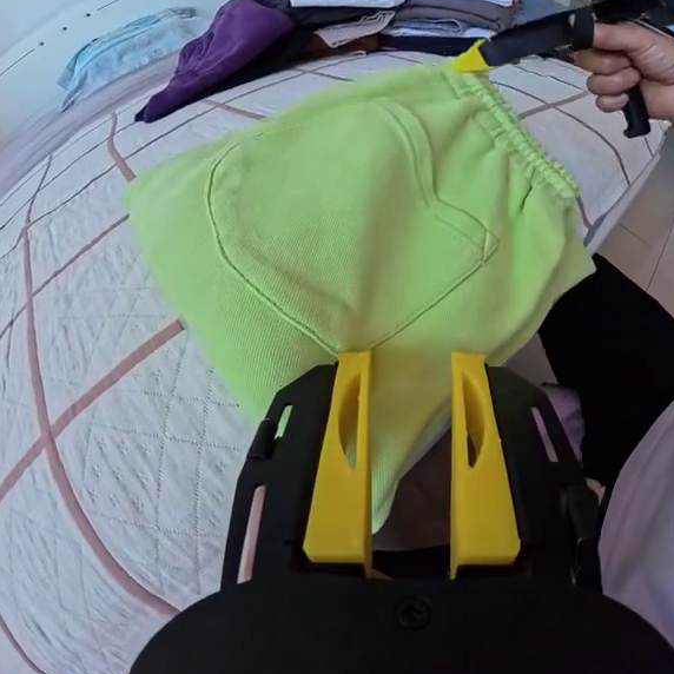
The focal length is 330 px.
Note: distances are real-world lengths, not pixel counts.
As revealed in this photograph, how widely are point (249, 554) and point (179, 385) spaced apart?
0.18 m

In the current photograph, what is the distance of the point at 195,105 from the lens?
0.53 metres

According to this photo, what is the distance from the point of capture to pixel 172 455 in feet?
0.67

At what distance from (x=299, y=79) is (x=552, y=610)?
2.417 ft

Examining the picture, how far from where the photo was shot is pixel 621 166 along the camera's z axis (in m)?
0.37

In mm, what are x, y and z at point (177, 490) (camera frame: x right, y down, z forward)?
(-110, 98, 195)

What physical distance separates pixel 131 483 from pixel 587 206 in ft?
1.84

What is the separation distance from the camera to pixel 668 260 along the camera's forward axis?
984mm

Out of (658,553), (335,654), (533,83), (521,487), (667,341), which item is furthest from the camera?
(533,83)

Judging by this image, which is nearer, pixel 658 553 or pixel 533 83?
pixel 658 553

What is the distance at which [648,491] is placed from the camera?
17.3 centimetres

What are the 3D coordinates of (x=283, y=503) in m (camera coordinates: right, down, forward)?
(-0.014, 0.039, 0.072)

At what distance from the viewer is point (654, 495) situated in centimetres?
16.4

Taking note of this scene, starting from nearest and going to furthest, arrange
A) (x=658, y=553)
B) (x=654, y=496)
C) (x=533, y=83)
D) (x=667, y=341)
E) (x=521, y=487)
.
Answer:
1. (x=521, y=487)
2. (x=658, y=553)
3. (x=654, y=496)
4. (x=667, y=341)
5. (x=533, y=83)

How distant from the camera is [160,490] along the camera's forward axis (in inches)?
7.64

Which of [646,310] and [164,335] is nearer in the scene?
[164,335]

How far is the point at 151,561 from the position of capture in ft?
0.59

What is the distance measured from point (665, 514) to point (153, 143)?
0.79 metres

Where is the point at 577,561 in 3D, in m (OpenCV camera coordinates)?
(0.048, 0.046, 0.046)

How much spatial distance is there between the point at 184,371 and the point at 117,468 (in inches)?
3.36

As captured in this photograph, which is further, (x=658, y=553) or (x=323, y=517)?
(x=658, y=553)

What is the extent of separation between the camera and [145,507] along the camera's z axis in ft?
0.62

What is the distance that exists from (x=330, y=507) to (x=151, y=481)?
0.19 m
